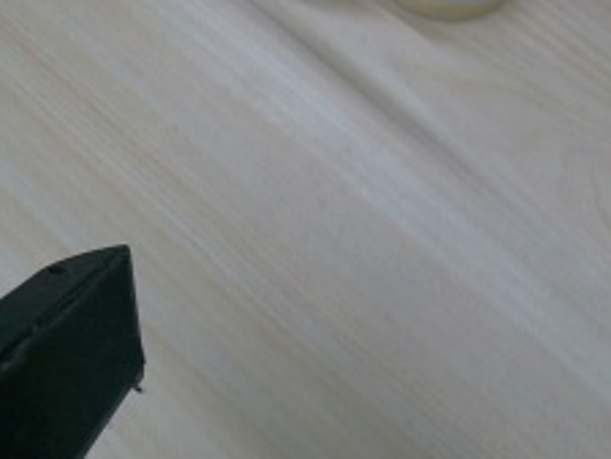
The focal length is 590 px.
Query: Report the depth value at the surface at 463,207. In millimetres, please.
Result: 213 mm.
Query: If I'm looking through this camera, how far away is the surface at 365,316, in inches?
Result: 7.9 in.
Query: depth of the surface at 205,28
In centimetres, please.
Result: 24.0 cm.
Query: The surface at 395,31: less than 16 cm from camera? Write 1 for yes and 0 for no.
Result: 0
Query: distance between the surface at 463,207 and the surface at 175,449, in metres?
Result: 0.127 m.
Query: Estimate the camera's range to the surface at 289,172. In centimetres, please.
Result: 21.8 cm.
